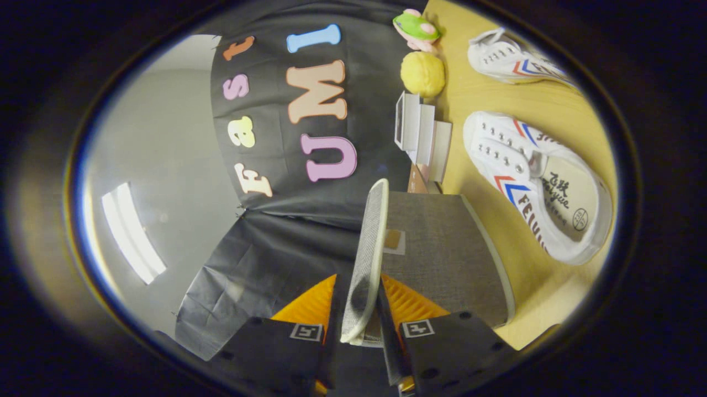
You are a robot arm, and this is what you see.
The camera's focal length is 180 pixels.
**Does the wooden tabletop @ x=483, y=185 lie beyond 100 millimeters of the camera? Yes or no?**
Yes

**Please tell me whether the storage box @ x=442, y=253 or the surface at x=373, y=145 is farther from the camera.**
surface at x=373, y=145

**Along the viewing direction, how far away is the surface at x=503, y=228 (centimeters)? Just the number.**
16.7

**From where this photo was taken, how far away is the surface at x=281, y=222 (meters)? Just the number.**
1.287

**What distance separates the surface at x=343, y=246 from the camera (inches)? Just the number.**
43.1

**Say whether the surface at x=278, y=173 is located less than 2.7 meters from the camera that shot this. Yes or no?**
Yes

